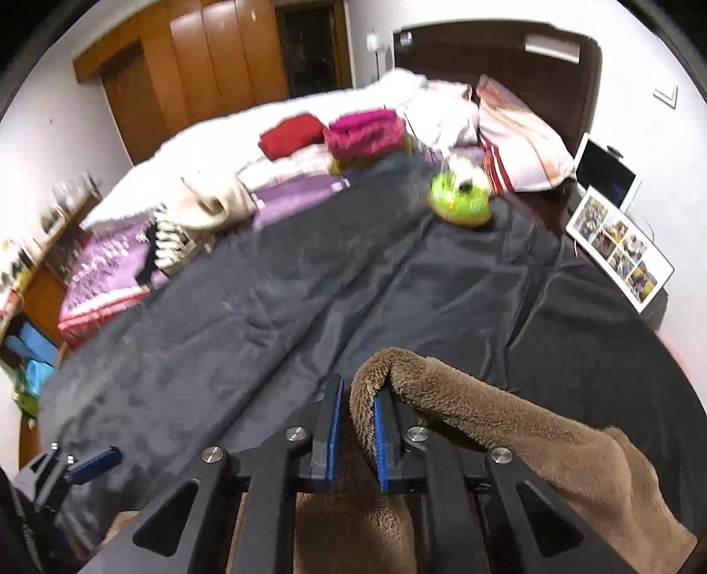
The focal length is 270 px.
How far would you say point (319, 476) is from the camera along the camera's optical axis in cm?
6.6

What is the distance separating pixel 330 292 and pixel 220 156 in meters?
1.05

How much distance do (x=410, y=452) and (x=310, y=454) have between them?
0.100 ft

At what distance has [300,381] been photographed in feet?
0.57

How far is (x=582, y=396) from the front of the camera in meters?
0.14

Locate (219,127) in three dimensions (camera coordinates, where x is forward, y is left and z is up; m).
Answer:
(1.158, 0.791, 1.058)

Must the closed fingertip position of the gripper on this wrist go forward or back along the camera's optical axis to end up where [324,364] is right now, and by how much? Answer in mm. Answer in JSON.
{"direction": "forward", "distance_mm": 52}

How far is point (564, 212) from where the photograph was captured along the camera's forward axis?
57.3 cm

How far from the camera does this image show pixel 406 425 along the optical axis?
82mm

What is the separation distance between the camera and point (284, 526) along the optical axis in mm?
47

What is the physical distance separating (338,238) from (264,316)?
105 mm

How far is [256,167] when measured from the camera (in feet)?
2.69

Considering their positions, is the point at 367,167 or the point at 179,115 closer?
the point at 367,167

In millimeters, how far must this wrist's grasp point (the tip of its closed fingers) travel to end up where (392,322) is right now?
78

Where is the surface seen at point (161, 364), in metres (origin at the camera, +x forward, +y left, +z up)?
(0.187, 0.169, -0.046)

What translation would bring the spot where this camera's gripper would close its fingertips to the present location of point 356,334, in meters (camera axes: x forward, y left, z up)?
(0.064, 0.002, 0.020)

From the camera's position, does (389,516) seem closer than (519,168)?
Yes

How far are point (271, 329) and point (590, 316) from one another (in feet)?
0.92

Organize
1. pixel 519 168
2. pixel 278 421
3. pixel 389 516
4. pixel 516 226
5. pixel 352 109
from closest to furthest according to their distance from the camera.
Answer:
pixel 389 516 < pixel 278 421 < pixel 516 226 < pixel 519 168 < pixel 352 109

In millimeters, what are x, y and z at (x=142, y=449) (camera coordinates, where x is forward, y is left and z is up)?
(143, 169, -108)

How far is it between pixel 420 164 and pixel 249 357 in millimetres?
339

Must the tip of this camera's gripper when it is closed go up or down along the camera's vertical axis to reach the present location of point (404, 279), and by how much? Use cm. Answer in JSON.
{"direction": "up", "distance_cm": 6.2}

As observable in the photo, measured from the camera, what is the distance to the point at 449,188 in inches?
9.78

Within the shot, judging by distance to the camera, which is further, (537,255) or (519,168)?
(519,168)

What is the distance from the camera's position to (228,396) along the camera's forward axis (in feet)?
0.56

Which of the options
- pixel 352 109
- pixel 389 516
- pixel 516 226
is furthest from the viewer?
pixel 352 109

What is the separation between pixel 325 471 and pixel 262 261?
0.22 metres
